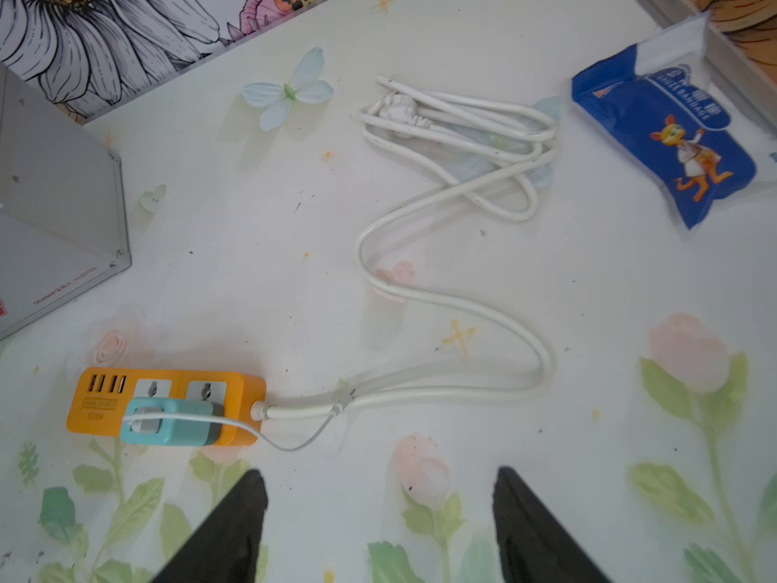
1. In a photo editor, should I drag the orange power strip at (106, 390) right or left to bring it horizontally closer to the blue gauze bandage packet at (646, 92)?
right
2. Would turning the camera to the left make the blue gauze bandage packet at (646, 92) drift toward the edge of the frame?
yes
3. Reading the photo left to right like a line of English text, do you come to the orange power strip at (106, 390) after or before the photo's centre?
before
